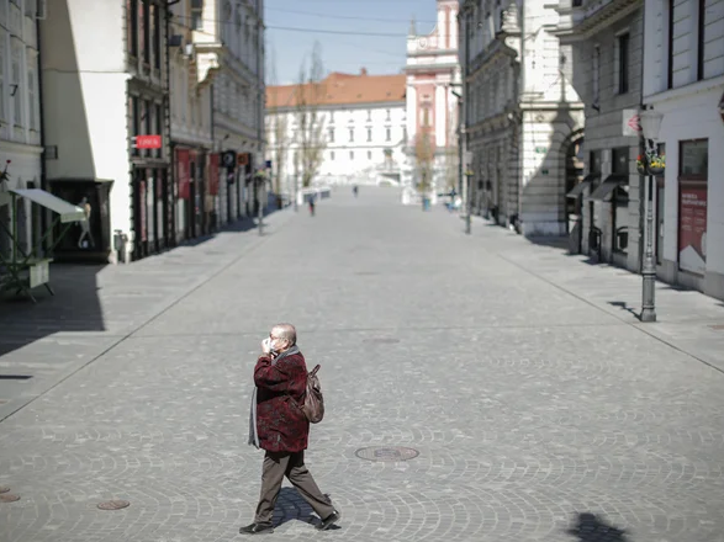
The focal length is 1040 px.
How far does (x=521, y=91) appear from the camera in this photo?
45177 millimetres

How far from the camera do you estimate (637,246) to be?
27.0 meters

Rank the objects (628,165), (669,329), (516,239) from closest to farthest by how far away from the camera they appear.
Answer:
(669,329) < (628,165) < (516,239)

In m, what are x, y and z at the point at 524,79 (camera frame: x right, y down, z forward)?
(7.03, -8.28, 44.80)

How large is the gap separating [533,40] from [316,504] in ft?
131

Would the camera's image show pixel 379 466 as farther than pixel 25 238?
No

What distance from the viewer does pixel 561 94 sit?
4434 cm

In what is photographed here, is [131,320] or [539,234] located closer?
[131,320]

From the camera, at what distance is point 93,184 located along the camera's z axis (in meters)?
30.5

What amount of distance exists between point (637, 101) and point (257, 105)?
146 ft

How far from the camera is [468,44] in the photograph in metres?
66.6

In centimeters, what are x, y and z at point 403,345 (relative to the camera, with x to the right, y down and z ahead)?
(65, 115, 1599)

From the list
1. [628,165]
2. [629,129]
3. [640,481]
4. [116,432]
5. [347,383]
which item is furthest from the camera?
[628,165]

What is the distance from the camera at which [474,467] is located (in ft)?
30.2

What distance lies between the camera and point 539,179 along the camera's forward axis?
45117mm

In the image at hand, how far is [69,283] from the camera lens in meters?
25.4

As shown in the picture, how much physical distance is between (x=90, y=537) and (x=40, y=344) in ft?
30.8

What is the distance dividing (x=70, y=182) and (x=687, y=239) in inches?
689

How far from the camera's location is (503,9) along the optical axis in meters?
49.9

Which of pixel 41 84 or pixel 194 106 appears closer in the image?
pixel 41 84

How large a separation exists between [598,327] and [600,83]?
1496cm

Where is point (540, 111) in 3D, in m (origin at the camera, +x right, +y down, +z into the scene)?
(7.64, -6.83, 44.34)

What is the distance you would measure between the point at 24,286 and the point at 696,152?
14.6 metres
